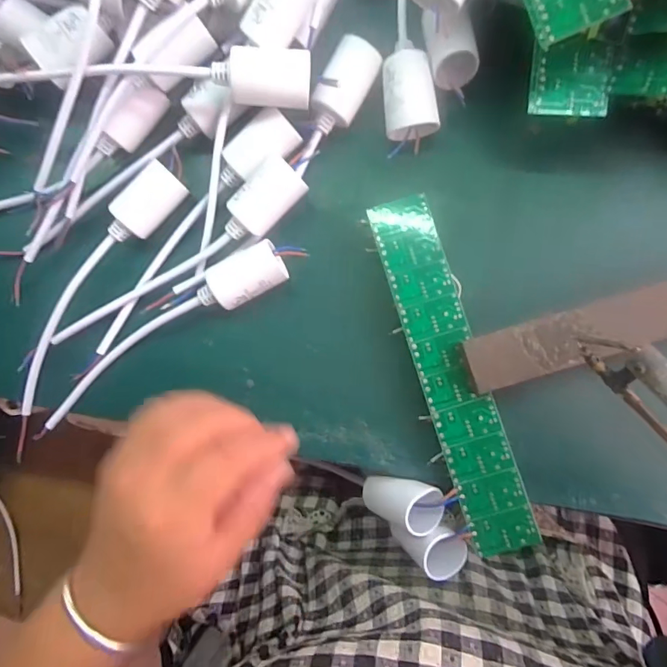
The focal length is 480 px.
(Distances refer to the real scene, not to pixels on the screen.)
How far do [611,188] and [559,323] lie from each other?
0.099m

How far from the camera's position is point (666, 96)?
0.231 meters

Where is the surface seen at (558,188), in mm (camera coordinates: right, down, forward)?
(137, -88, 291)

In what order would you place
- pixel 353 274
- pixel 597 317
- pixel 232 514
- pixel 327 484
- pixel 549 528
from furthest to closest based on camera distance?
pixel 327 484
pixel 549 528
pixel 353 274
pixel 597 317
pixel 232 514

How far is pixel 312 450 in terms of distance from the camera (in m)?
0.287

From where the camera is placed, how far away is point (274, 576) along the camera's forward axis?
0.991 feet

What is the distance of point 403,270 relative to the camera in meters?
0.275

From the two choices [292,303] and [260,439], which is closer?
[260,439]

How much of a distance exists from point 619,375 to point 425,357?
95mm

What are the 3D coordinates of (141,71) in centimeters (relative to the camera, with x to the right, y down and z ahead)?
(-11.0, -15.0, 27.2)

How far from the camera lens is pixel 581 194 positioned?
28.9cm

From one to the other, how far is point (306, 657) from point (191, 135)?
0.292 metres

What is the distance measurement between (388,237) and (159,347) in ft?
0.528

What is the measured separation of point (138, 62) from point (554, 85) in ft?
0.746

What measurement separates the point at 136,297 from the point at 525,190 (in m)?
0.253

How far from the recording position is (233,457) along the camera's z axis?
8.58 inches

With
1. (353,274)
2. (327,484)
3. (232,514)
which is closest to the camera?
(232,514)

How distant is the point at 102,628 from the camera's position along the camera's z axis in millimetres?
223

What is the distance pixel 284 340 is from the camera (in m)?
0.297

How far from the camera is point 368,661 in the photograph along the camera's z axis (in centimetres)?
20.5

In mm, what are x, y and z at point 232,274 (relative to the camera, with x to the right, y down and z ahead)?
(-59, -35, 277)

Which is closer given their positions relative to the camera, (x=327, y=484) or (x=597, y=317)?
(x=597, y=317)

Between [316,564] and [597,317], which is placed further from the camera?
[316,564]
